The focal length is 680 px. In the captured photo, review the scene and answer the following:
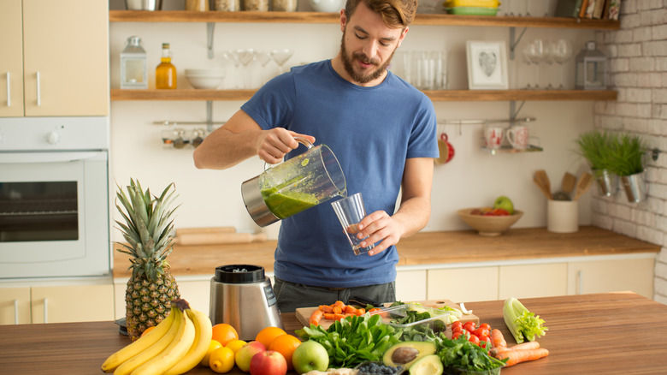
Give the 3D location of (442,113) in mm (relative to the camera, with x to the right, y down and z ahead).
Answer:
(625, -424, 3887)

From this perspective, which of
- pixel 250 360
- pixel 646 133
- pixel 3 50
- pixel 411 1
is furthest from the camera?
pixel 646 133

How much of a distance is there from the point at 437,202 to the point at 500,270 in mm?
687

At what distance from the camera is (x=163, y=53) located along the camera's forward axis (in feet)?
11.0

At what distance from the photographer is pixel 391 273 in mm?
2223

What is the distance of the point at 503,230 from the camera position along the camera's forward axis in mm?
3826

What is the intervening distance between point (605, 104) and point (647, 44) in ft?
1.63

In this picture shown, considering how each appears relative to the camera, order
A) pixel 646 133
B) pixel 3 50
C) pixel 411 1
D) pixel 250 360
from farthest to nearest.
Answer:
pixel 646 133 → pixel 3 50 → pixel 411 1 → pixel 250 360

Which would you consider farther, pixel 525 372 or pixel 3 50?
pixel 3 50

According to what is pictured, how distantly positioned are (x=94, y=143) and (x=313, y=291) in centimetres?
149

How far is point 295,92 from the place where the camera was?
216 cm

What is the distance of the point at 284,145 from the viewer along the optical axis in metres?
1.68

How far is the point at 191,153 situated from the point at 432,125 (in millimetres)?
1763

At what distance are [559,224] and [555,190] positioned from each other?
0.26 m

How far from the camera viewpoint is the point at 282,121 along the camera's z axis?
7.18 feet

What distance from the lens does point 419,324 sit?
1645mm

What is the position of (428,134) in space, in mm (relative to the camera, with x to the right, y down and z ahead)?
(316, -174, 2244)

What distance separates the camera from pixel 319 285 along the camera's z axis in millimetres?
2145

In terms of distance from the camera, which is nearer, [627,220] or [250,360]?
[250,360]

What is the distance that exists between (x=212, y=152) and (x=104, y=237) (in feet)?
4.26

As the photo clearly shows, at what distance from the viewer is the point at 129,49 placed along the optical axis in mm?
3330

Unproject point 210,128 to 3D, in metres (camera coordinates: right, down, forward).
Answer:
(-0.66, -0.31, 3.62)

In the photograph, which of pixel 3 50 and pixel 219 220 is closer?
pixel 3 50
